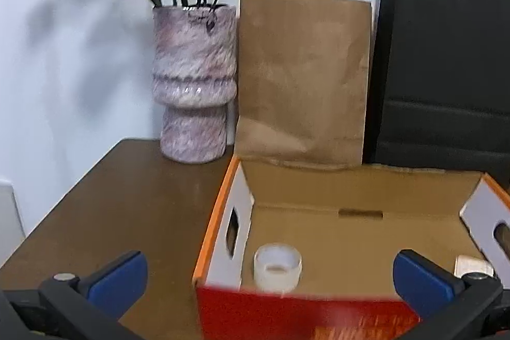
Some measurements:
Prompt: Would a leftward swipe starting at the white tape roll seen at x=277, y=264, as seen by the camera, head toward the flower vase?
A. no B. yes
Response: B. yes

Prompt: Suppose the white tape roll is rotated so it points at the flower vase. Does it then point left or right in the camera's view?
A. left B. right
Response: A. left

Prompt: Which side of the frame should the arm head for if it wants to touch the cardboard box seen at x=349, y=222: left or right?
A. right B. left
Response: A. right

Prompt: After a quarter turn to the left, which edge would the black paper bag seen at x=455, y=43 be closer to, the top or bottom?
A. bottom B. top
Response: B. top

